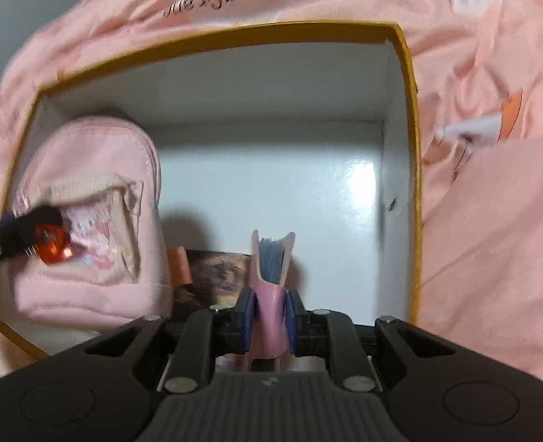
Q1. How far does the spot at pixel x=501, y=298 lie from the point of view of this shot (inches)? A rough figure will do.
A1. 5

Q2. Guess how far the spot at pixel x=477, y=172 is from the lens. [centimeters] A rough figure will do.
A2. 16

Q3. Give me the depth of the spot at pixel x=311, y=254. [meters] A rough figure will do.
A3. 0.23

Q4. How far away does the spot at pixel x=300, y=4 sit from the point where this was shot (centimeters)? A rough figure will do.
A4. 29

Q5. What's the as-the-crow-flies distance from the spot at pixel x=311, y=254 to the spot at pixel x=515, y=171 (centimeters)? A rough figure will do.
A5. 16

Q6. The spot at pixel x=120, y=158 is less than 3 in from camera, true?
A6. no

